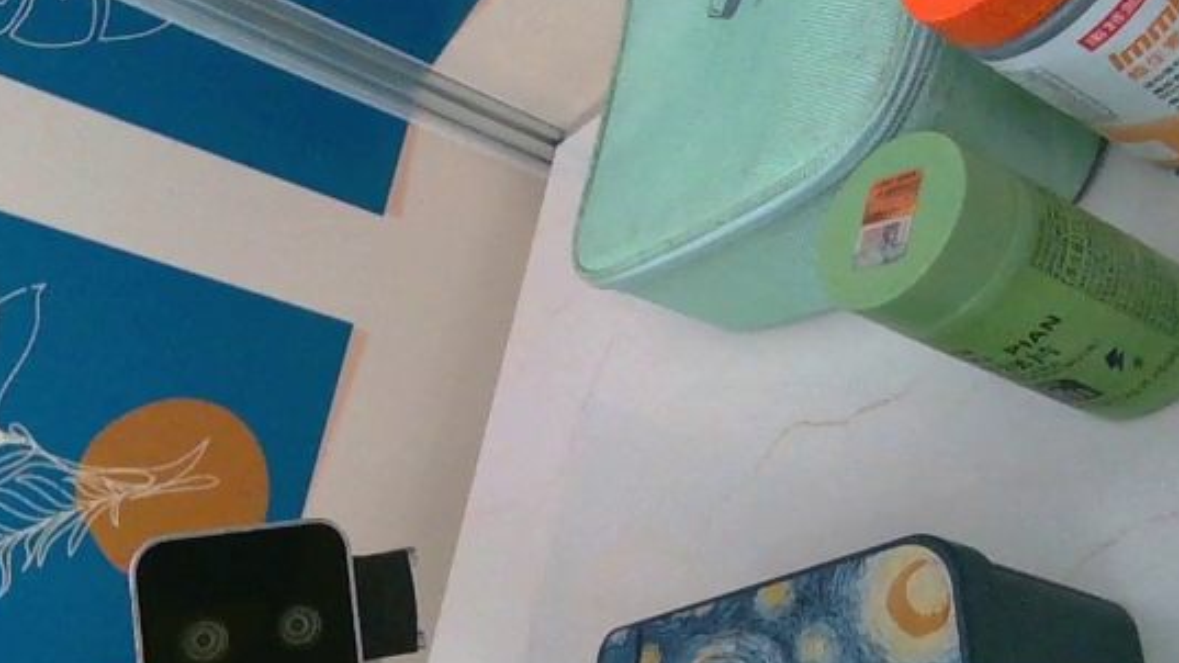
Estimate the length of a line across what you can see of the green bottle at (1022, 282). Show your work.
True size ~ 4.6 cm
Edge pixels: (985, 367), (1061, 198)
Size in the image = sqrt((1061 - 985)**2 + (367 - 198)**2) = 185 px
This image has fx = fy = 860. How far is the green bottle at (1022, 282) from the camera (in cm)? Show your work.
Depth = focal length * true size / size in the image = 860 * 4.6 / 185 = 21.4 cm
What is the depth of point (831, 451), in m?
0.374
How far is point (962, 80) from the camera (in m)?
0.266
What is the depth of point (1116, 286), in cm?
22.3
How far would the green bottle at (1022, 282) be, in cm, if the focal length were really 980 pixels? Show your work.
Depth = focal length * true size / size in the image = 980 * 4.6 / 185 = 24.4 cm
